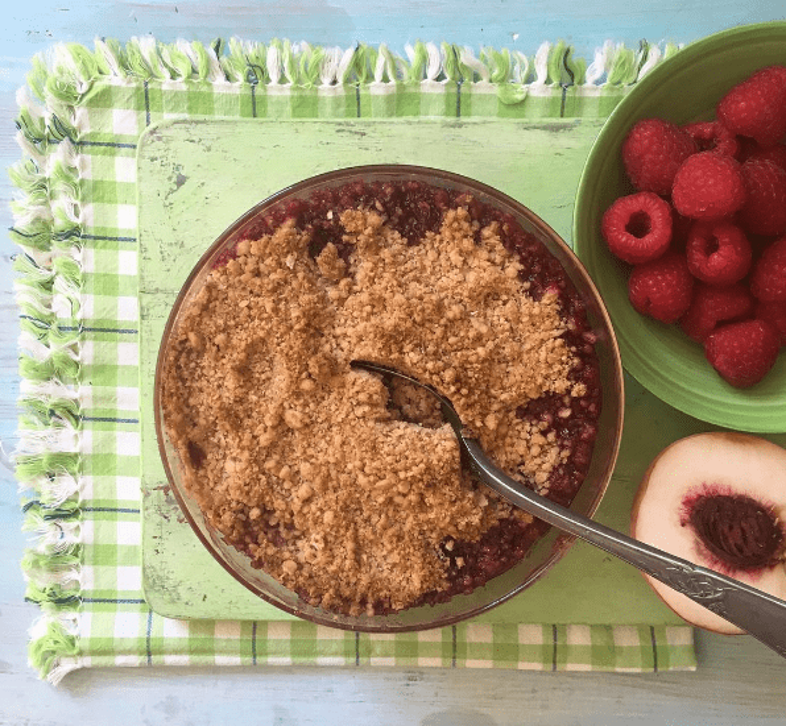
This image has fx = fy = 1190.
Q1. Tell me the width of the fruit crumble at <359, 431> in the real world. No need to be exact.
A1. 0.13 m

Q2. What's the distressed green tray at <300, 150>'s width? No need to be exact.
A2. 0.21 m

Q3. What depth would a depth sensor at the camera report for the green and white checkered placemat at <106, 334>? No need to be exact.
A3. 0.43 m

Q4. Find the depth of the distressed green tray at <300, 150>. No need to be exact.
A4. 0.42 m

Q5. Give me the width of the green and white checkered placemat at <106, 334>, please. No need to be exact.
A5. 0.22 m

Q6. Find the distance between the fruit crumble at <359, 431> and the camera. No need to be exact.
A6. 0.37 m

